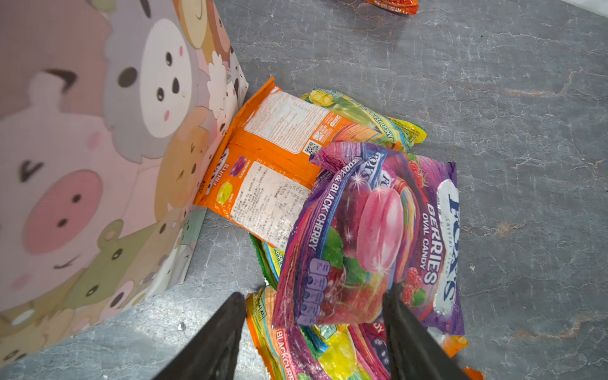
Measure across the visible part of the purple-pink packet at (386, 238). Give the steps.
True size: about 12.3 cm
Edges: (291, 234), (458, 241)
Size in pixels = sqrt((458 - 291)^2 + (241 - 234)^2) = 167 px
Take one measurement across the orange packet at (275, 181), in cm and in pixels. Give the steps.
True size: about 11.7 cm
Edges: (248, 231), (319, 106)
Size in pixels = sqrt((319 - 248)^2 + (231 - 106)^2) = 144 px
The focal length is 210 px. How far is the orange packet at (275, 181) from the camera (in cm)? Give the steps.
Distance = focal length * true size / size in pixels = 210 * 11.7 / 144 = 17.1 cm
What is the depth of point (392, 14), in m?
0.290
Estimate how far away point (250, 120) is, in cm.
19.8
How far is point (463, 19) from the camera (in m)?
0.297
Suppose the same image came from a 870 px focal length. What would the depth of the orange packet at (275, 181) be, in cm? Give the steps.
Distance = focal length * true size / size in pixels = 870 * 11.7 / 144 = 70.7 cm
